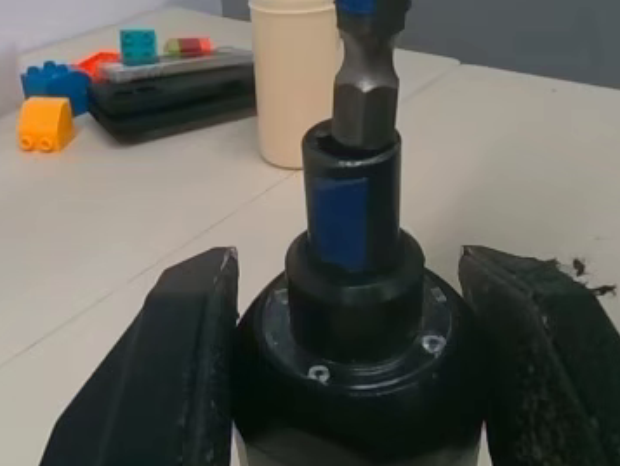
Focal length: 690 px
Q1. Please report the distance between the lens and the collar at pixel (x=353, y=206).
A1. 7.3 cm

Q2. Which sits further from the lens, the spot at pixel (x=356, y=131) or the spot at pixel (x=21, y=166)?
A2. the spot at pixel (x=21, y=166)

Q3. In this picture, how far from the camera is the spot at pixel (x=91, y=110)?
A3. 53.3 cm

